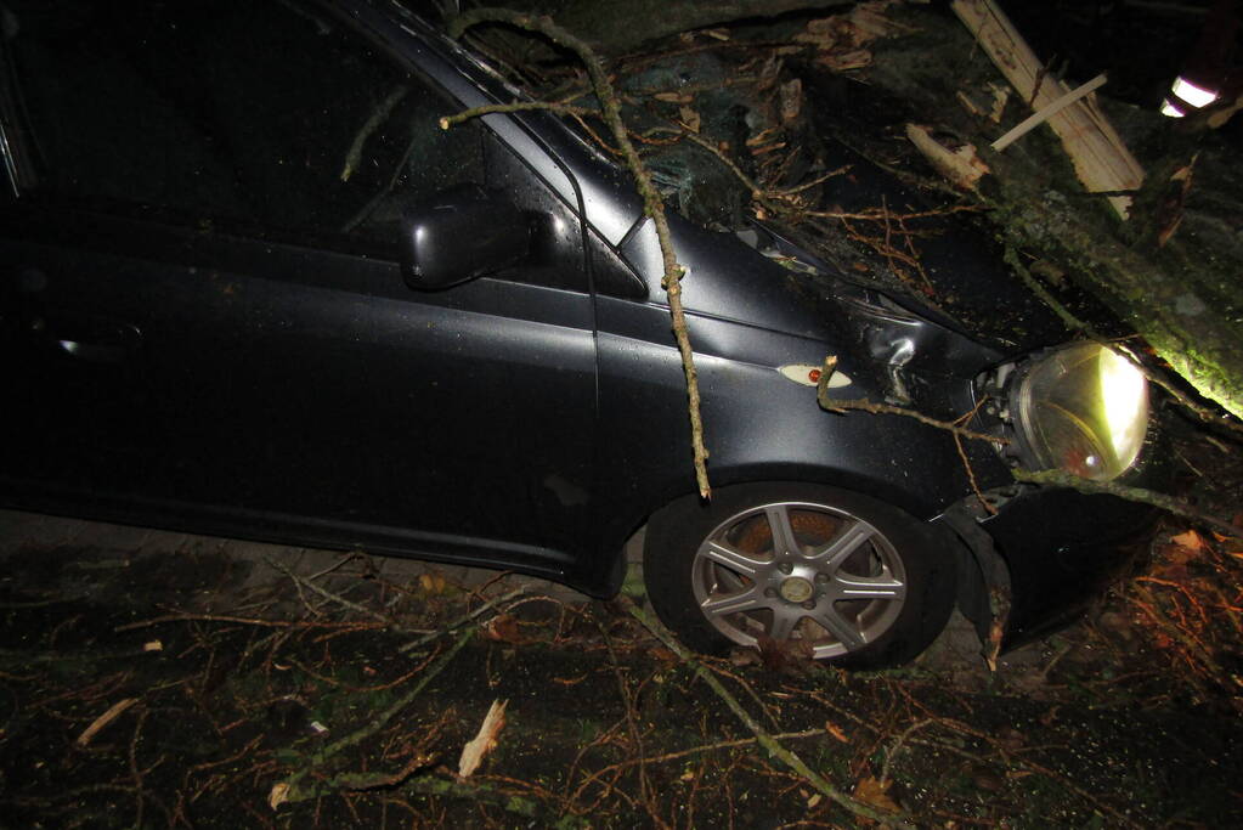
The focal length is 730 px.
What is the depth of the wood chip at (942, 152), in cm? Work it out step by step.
Endpoints: (908, 123), (976, 188)
Real size ≈ 34.5 cm
Size in the image = √((976 − 908)² + (188 − 123)²) = 94 px
Depth = focal length × real size ÷ size in the image = 730 × 34.5 ÷ 94 = 267.9 cm
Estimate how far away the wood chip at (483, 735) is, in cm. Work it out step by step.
Endpoints: (507, 702), (458, 777)
Real size ≈ 27.6 cm
Size in the image = √((507 − 458)² + (777 − 702)²) = 90 px
Depth = focal length × real size ÷ size in the image = 730 × 27.6 ÷ 90 = 223.9 cm
